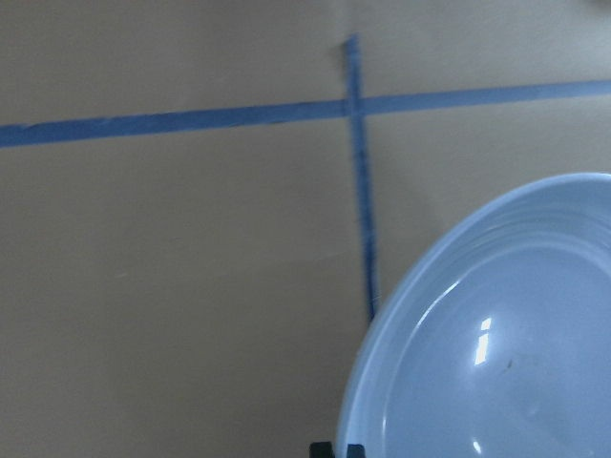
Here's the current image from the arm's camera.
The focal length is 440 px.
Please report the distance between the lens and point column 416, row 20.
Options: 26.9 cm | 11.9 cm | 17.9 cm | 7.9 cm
26.9 cm

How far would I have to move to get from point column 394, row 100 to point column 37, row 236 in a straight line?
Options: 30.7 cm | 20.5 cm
20.5 cm

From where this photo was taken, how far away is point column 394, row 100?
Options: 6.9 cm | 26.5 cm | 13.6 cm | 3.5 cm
26.5 cm

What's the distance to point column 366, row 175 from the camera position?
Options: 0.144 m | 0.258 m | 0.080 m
0.258 m

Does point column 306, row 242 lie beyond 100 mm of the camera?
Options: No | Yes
Yes

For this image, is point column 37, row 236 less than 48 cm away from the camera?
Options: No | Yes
Yes

